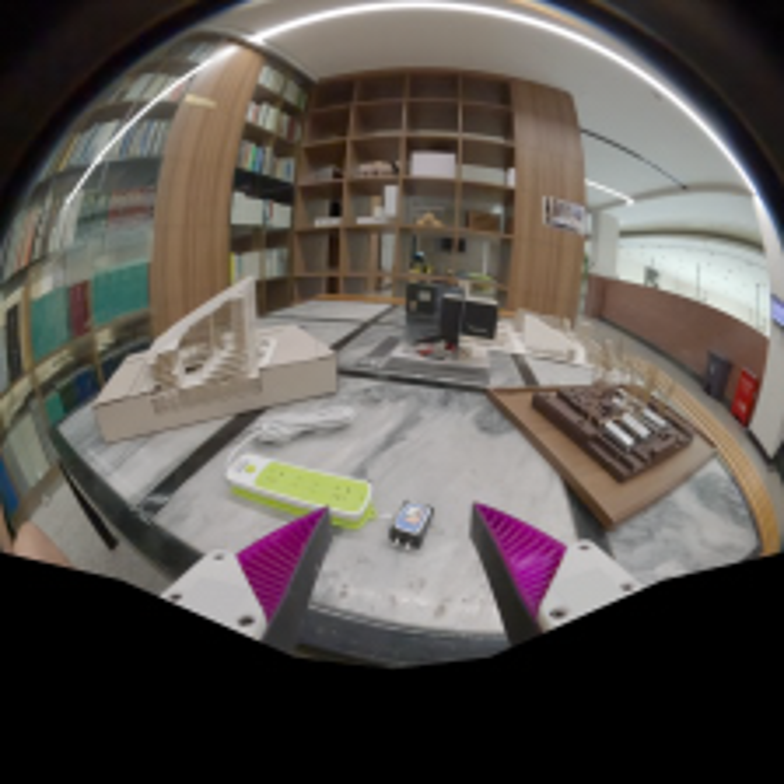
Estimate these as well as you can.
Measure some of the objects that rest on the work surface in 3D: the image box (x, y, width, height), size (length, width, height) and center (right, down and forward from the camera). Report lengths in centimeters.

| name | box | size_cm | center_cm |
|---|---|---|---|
| green white power strip | [228, 455, 146, 73] | [20.3, 5.7, 2.9] | [-12.1, 12.9, 36.0] |

